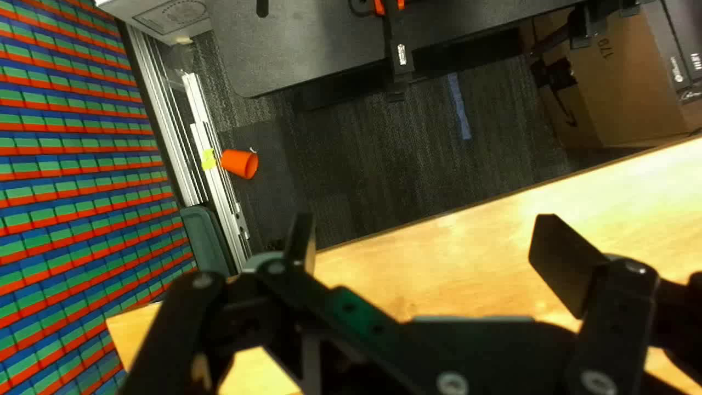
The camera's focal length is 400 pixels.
> The spot at (586,85) and the orange cup at (239,164): which is further from the camera?
(A) the spot at (586,85)
(B) the orange cup at (239,164)
(B)
> Distance of the spot at (635,344) from the lens?
(A) 13.7 centimeters
(B) 7.9 centimeters
(B)
> How far off is the spot at (79,361) from whoever took this picture?
(A) 134.4 centimeters
(B) 73.4 centimeters
(B)
> I'm trying to figure out if the spot at (548,366) or the spot at (201,221) is closer to the camera. Which?
(A) the spot at (548,366)
(B) the spot at (201,221)
(A)
> camera to the spot at (447,249) distance pls
(A) 65.6 centimeters
(B) 143.1 centimeters
(C) 96.9 centimeters
(D) 44.4 centimeters
(D)
> Camera distance of the spot at (20,253)?
(A) 204.6 centimeters
(B) 67.0 centimeters
(C) 117.1 centimeters
(D) 38.3 centimeters
(B)
